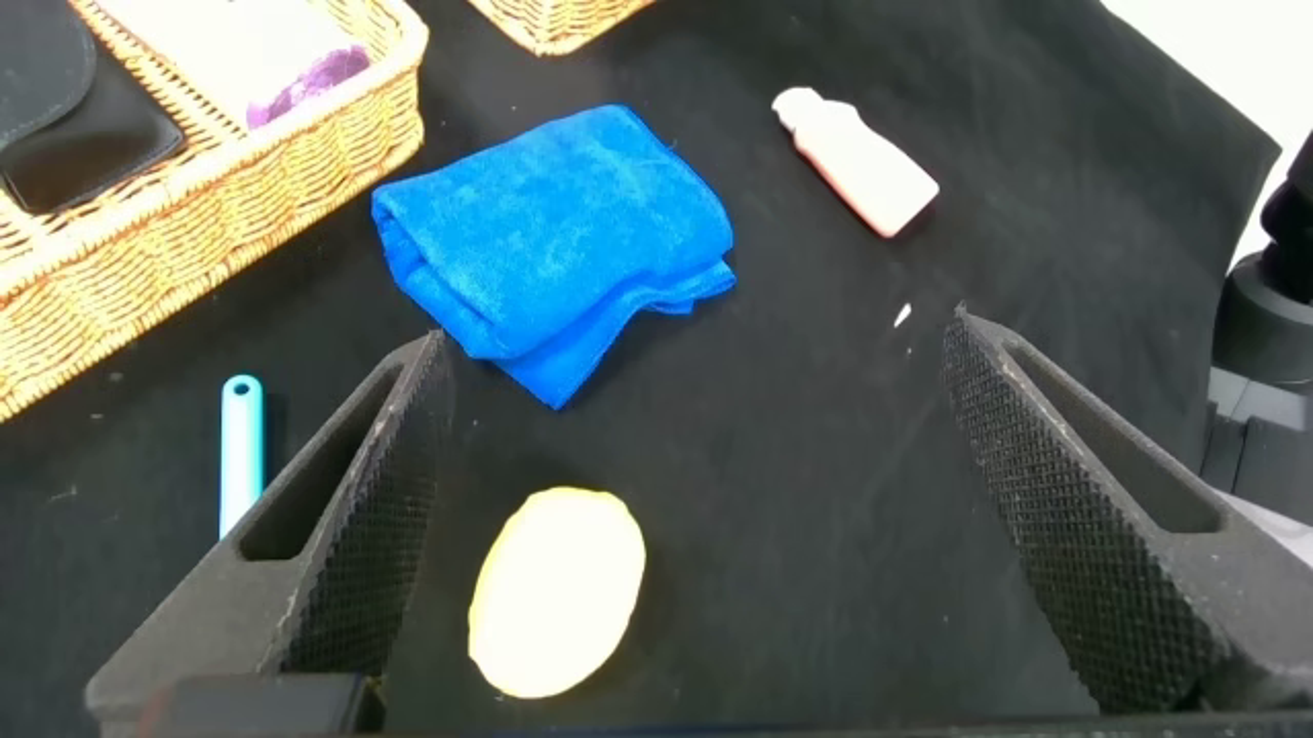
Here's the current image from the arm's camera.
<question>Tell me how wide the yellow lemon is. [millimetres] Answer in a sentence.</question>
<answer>That'd be about 59 mm.</answer>
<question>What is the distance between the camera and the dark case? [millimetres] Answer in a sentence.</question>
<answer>Its depth is about 274 mm.</answer>
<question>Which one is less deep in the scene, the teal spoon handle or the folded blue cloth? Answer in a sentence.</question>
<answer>The teal spoon handle is nearer the lens.</answer>
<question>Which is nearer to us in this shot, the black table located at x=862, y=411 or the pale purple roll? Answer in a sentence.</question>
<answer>The pale purple roll is closer to the camera.</answer>
